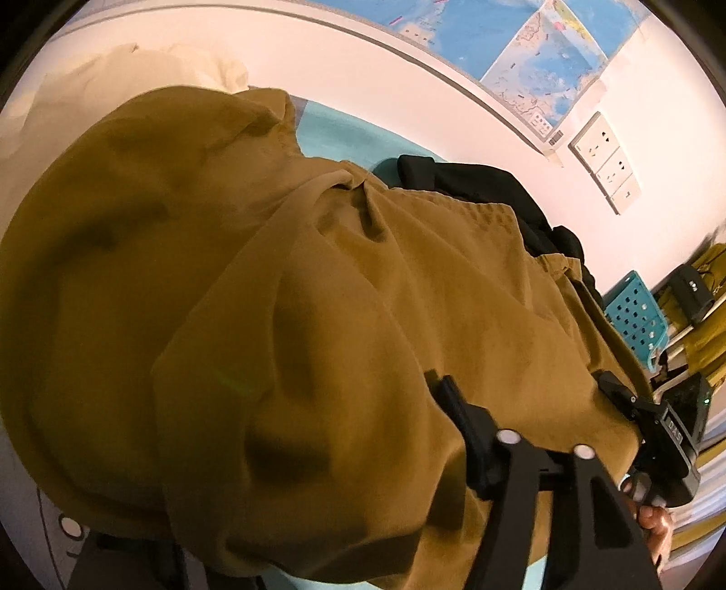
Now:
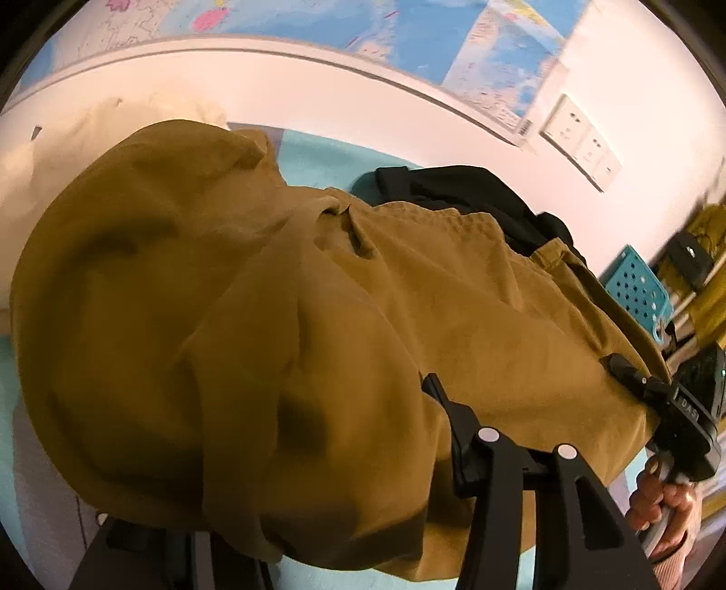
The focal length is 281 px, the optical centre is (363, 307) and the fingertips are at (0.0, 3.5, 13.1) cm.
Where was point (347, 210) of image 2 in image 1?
[361, 185]
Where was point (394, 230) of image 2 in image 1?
[412, 209]
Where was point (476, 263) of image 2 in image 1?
[493, 254]
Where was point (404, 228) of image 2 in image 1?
[421, 207]
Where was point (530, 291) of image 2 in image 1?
[542, 292]
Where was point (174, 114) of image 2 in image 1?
[193, 67]
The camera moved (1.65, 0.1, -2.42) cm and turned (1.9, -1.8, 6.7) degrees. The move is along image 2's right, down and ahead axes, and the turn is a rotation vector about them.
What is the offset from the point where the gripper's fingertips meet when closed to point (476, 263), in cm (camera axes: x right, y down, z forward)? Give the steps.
In image 1: (493, 254)
Lens distortion: too large to triangulate
Depth ≈ 20.9 cm
Right of the camera ≈ 9.0 cm
Down from the camera ≈ -3.6 cm
From the fingertips = (right, down, depth) - fingertips = (9.0, -3.6, 20.9) - (0.0, 3.5, 13.1) = (9.0, -7.1, 7.8) cm
Between the fingers? no
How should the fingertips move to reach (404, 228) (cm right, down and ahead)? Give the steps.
In image 1: (421, 207)
Lens distortion: too large to triangulate
Depth ≈ 20.1 cm
Right of the camera ≈ 3.1 cm
Down from the camera ≈ -5.9 cm
From the fingertips = (right, down, depth) - fingertips = (3.1, -5.9, 20.1) - (0.0, 3.5, 13.1) = (3.1, -9.4, 7.0) cm
Between the fingers? no
